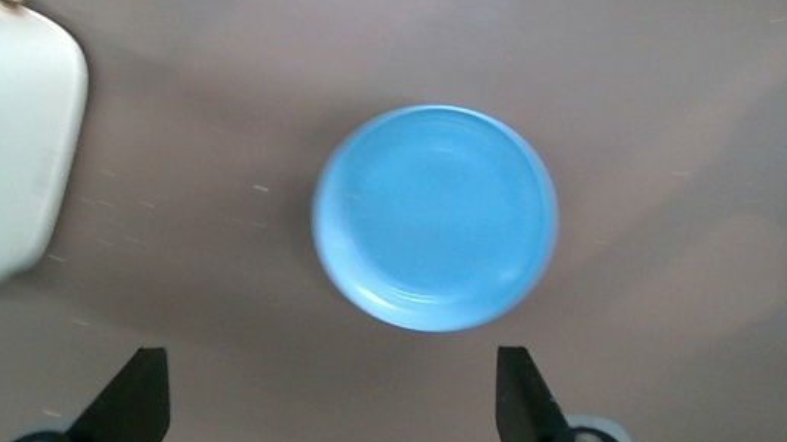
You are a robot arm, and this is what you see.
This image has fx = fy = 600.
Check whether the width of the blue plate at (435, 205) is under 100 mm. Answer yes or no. no
